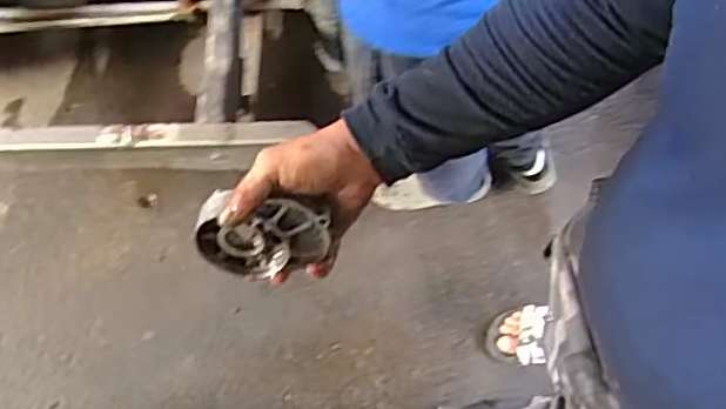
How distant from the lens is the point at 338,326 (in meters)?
1.471

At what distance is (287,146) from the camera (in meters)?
0.536

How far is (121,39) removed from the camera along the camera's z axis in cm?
173.5

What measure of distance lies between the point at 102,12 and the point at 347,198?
1.139 metres

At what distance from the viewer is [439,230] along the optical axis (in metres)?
1.543

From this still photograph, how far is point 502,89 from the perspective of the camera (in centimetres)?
50.3

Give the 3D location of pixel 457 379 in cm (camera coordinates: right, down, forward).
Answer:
(19.2, 35.5, 141.0)

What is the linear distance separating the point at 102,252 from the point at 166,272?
0.150 m

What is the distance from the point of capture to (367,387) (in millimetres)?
1413

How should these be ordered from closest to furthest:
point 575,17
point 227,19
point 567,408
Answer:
point 575,17 → point 567,408 → point 227,19

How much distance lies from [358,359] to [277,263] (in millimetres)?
885

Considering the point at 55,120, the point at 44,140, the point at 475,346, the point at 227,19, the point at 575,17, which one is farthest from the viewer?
the point at 55,120

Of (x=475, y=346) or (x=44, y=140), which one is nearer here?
(x=44, y=140)

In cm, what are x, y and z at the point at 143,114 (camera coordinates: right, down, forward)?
(-54.8, -22.5, 173.2)

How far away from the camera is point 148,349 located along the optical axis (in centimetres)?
144.0

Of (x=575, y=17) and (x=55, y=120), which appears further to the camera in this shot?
(x=55, y=120)

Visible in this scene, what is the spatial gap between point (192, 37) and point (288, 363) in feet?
2.808

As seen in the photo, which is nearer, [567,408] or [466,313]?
[567,408]

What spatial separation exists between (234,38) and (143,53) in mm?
513

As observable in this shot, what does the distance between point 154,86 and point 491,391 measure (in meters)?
1.088

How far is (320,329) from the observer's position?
1469 mm

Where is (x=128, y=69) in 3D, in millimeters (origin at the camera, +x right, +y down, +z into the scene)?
(-587, -337, 1735)

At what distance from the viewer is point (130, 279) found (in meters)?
1.519
